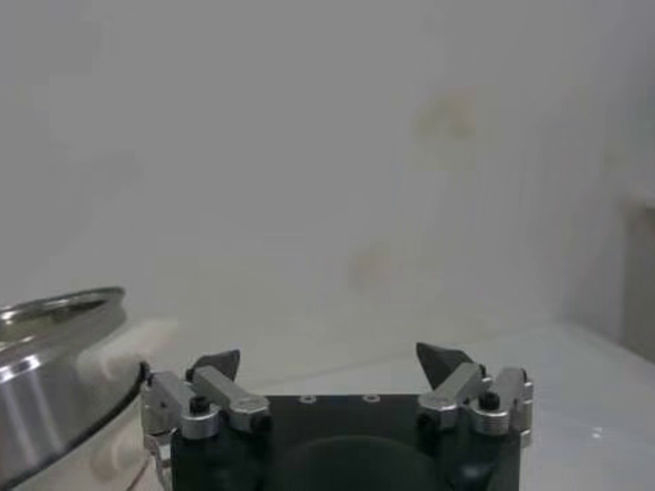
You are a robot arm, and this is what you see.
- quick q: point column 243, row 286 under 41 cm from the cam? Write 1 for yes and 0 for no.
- 0
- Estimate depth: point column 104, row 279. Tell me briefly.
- It's about 63.8 cm away.
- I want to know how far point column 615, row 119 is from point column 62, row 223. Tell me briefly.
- They're about 81.3 cm apart.
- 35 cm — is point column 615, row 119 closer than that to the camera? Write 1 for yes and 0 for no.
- 0
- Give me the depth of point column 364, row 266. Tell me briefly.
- Looks like 64.3 cm.
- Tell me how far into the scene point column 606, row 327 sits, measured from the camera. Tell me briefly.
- That's 67.5 cm.
